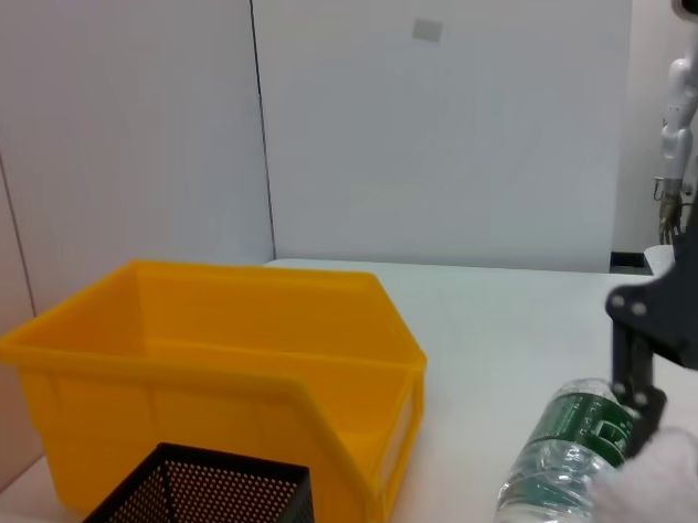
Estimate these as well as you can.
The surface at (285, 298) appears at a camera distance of 458 millimeters.
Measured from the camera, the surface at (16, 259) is 442 millimeters away.
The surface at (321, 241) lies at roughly 841 millimeters from the camera.
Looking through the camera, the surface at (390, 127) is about 767 millimeters away.
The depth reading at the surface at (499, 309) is 666 millimeters.
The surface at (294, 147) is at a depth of 807 millimeters.
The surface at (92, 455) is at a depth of 387 millimeters.
